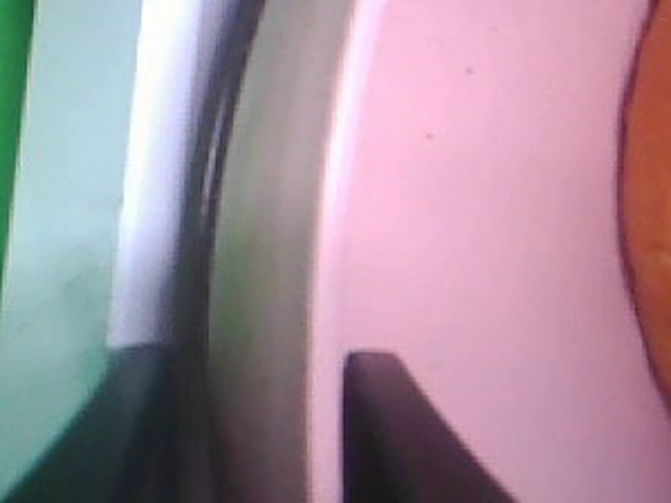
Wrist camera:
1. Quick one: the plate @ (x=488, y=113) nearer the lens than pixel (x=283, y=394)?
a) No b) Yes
a)
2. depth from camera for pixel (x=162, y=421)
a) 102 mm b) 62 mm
a)
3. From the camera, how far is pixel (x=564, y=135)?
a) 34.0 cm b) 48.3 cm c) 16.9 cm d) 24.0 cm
c)
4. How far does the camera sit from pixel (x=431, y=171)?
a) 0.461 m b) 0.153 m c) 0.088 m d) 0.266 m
b)
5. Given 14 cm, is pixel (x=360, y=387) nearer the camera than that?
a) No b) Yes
b)
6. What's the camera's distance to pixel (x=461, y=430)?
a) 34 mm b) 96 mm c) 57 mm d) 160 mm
d)
